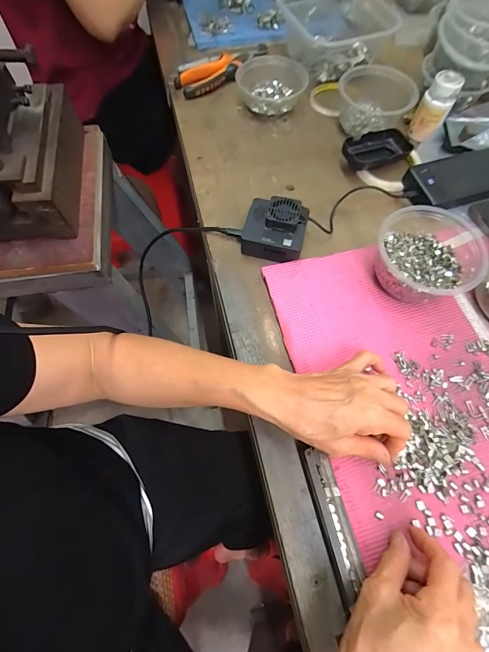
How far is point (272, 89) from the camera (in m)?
0.512
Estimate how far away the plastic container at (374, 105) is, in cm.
50.8
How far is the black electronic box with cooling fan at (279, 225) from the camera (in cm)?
41.5
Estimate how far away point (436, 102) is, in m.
0.464
